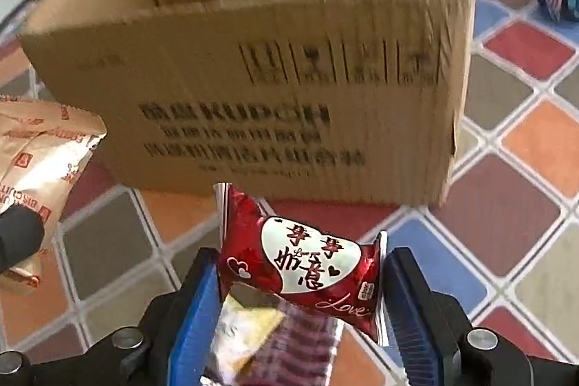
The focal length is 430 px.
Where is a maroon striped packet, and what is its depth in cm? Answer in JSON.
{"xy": [298, 357], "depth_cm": 20.0}
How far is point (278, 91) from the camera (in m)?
0.188
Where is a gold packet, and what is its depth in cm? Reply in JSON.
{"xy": [23, 166], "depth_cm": 13.0}
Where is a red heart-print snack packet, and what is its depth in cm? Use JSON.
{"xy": [304, 262], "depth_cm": 10.8}
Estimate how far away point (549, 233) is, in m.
0.223
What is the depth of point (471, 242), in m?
0.232
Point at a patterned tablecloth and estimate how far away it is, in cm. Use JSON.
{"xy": [559, 206], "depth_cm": 23.3}
